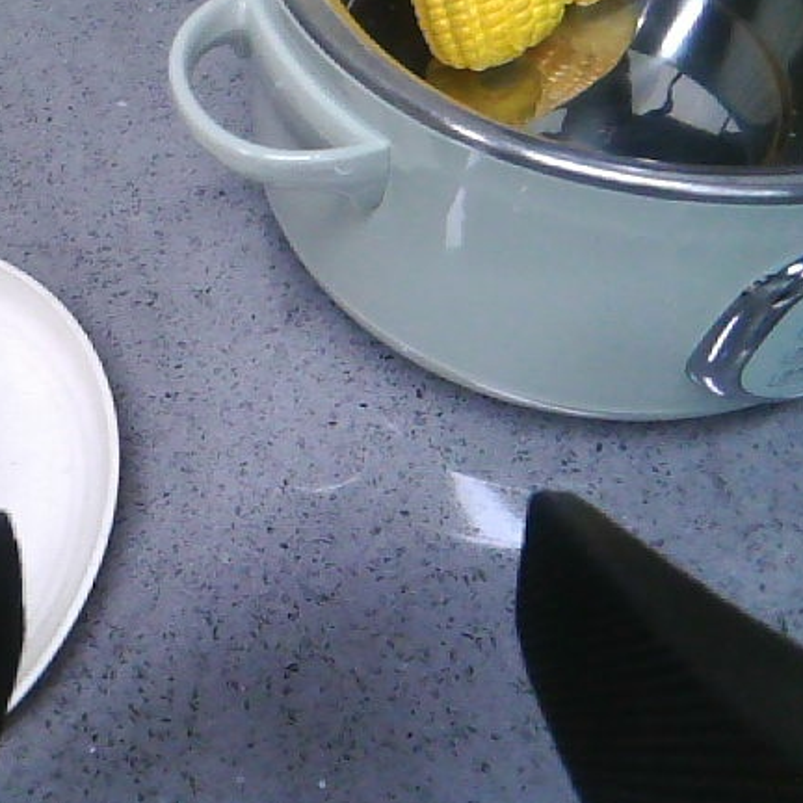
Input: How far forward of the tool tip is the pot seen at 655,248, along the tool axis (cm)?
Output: 10.8 centimeters.
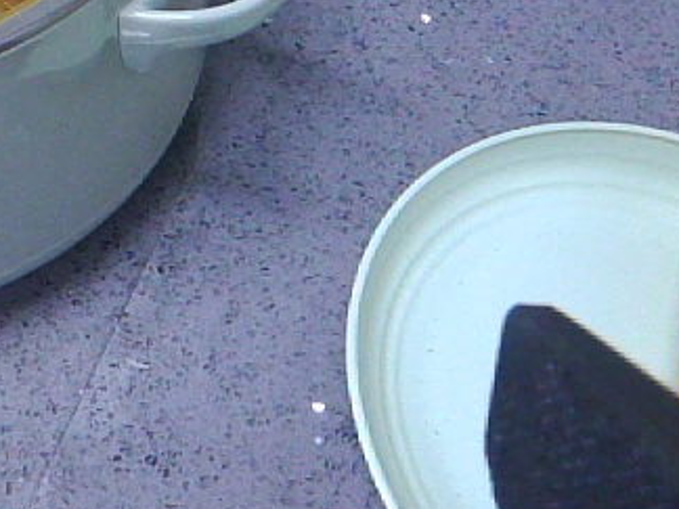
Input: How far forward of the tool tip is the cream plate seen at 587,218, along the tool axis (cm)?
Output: 23.2 centimeters.
